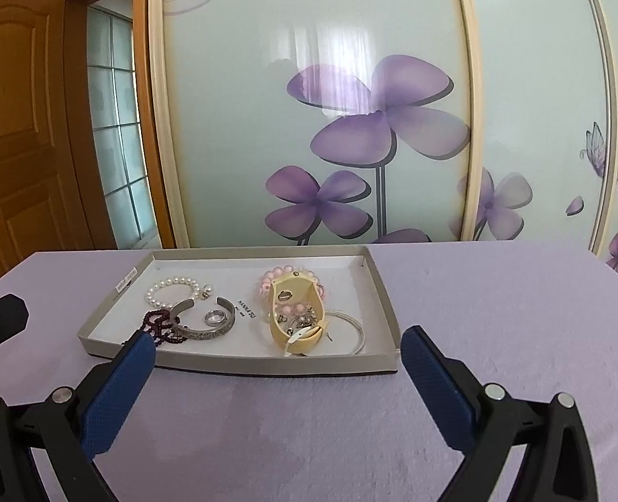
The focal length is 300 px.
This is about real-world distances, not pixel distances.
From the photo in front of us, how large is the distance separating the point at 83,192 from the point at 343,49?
162.6 cm

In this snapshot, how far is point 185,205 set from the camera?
29.74 inches

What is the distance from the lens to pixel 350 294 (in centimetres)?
32.5

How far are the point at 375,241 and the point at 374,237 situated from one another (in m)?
0.01

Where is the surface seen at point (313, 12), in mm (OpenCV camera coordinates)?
(28, -567, 538)

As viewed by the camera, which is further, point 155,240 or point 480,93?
point 155,240

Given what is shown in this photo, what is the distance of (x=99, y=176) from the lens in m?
1.51

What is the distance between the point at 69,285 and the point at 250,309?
301 mm

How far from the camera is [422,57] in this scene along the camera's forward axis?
584 mm

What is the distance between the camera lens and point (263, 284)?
1.105 feet

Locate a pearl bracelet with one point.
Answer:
(173, 292)

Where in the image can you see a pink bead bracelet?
(267, 274)

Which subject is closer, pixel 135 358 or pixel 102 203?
pixel 135 358

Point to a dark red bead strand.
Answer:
(161, 325)

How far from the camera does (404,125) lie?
66.5cm

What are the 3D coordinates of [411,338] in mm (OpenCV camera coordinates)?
(39, 33, 103)

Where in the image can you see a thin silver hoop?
(349, 332)

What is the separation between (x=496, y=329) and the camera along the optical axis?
255 mm

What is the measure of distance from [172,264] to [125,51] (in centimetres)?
259.2

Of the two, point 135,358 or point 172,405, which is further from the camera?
point 172,405

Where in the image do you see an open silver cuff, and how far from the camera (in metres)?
(207, 325), 0.278 metres

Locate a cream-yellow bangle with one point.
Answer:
[296, 313]

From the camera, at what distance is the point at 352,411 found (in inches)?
7.52
